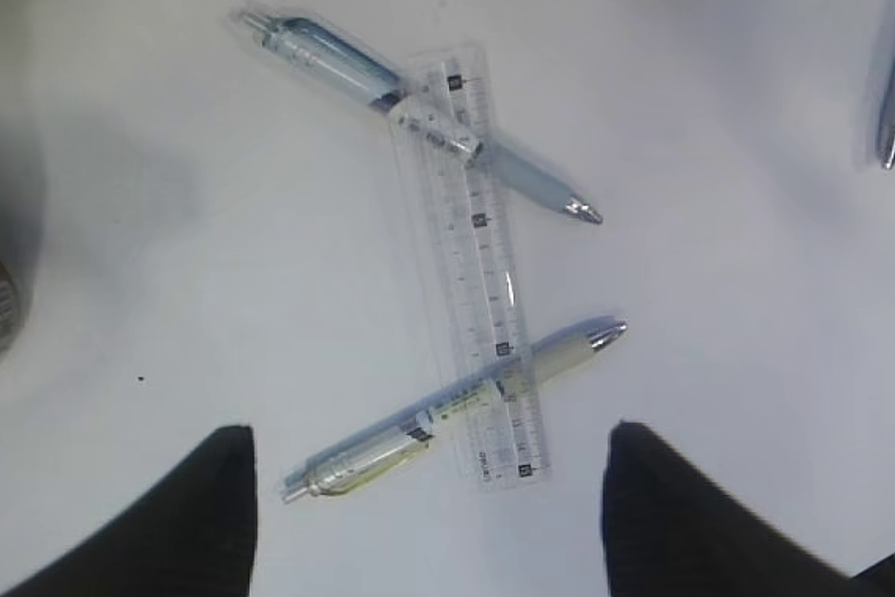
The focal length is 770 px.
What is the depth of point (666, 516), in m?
0.093
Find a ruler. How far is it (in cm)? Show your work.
Position in the image: (501, 446)
Endpoints: (432, 53), (501, 487)
Size in the image = sqrt((501 - 432)**2 + (487 - 53)**2) = 439 px
True size ~ 17.0 cm
Depth = focal length * true size / size in the image = 770 * 17.0 / 439 = 29.8 cm
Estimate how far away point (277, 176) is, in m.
0.283
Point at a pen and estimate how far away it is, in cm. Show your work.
Position in the image: (295, 38)
Endpoints: (242, 8), (602, 217)
Size in the image = sqrt((602 - 242)**2 + (217 - 8)**2) = 416 px
True size ~ 15.0 cm
Depth = focal length * true size / size in the image = 770 * 15.0 / 416 = 27.8 cm
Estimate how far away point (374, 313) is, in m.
0.295
